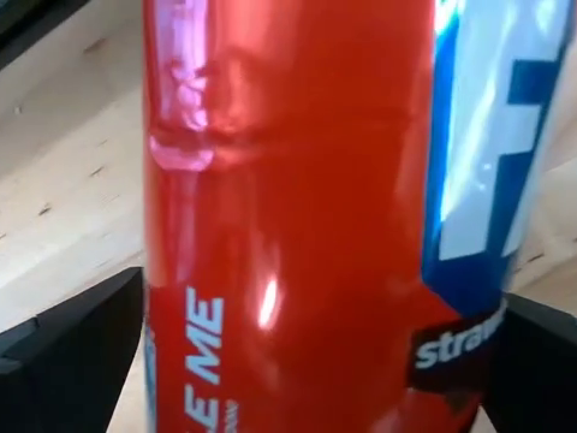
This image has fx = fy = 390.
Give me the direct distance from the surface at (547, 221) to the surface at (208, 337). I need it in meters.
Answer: 0.095 m or so.
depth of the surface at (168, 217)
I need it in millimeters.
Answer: It's roughly 65 mm from the lens.
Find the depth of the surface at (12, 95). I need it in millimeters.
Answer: Roughly 105 mm.
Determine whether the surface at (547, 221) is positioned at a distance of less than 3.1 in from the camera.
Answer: no
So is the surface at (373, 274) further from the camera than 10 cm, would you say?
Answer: no
